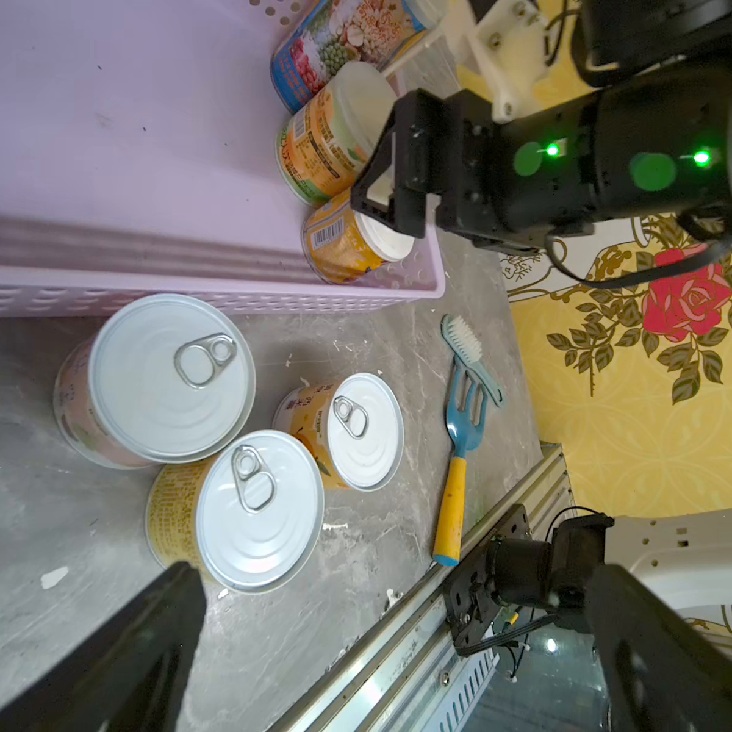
<question>sideways offset the colourful-label can at x=346, y=37 vs gripper
I need it in m.</question>
<answer>left by 0.032</answer>
<question>how much further forward from the fingertips to the colourful-label can at x=346, y=37
I need it in m. Number only.</question>
<answer>0.316</answer>
<question>image from the wrist: is it up or down to get on the colourful-label can at x=346, y=37</question>
<answer>up</answer>
